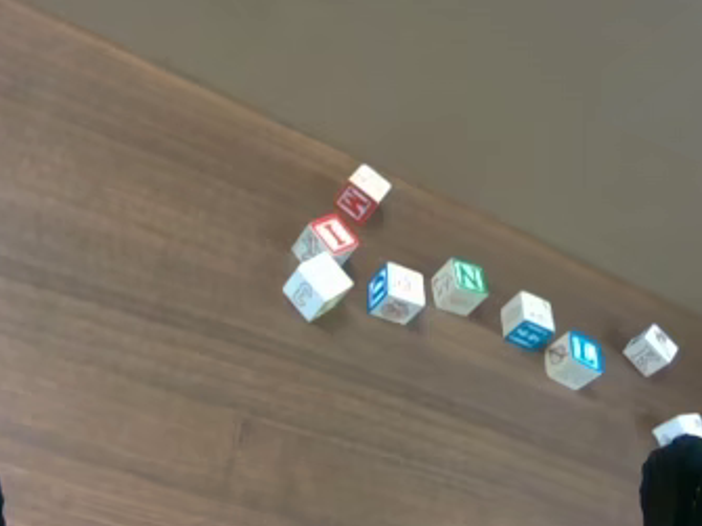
(1) How far away is the red-faced cube located at (325, 237) from the hand's fingertips in millimeters? No need to be exact. Format: JSON
Solution: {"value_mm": 387}
